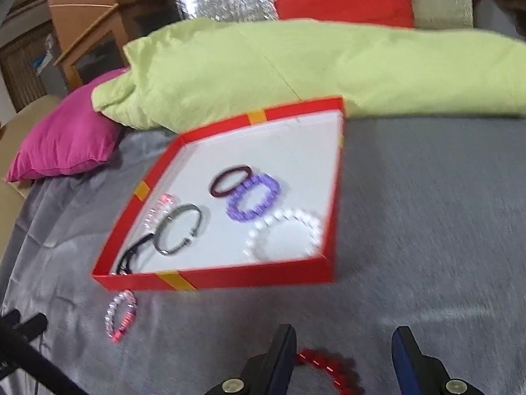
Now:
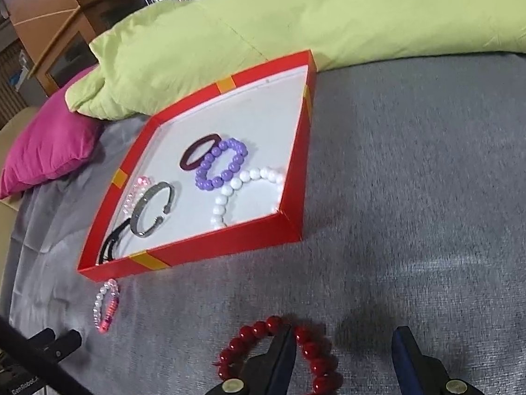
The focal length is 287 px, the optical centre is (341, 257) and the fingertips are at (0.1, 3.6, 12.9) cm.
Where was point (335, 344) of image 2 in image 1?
[362, 377]
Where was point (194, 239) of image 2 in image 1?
[227, 268]
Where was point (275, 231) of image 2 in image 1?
[312, 272]
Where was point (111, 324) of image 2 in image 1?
[126, 336]
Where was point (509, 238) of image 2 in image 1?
[513, 293]
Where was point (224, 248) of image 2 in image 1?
[257, 281]
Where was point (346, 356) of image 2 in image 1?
[371, 387]
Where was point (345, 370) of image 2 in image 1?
out of view
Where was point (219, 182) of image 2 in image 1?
[253, 215]
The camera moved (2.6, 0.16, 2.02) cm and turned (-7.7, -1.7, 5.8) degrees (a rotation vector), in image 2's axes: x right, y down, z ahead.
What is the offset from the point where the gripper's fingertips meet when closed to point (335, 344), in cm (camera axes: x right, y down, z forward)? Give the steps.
In image 1: (362, 377)
Lens distortion: small
With the camera's turn undone = (362, 377) rotated by (7.7, 1.7, -5.8) degrees = (379, 331)
Parallax in x = 379 − 335 = 44 px
Pixels from centre = 379 − 341 = 38 px
Depth = (focal length × move right − pixels from centre × move ahead) ÷ parallax = (287 × 2.6 − 38 × 2.02) ÷ 44 = (746.2 − 76.76) ÷ 44 = 669.44 ÷ 44 = 15.2 cm
Right of the camera ≈ -0.3 cm
Down from the camera ≈ 4.8 cm
Offset = (right, down, depth) − fingertips = (-0.3, 4.8, 15.2) − (0.1, 3.6, 12.9) = (-0.4, 1.2, 2.3) cm
Between the fingers? no
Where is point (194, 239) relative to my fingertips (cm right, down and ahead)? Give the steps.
In image 1: (227, 268)
Lens distortion: too large to triangulate
Estimated depth ≈ 16.9 cm
Right of the camera ≈ -9.6 cm
Down from the camera ≈ -1.1 cm
Offset = (right, down, depth) − fingertips = (-9.6, -1.1, 16.9) − (0.1, 3.6, 12.9) = (-9.7, -4.7, 4.0) cm
Between the fingers? no
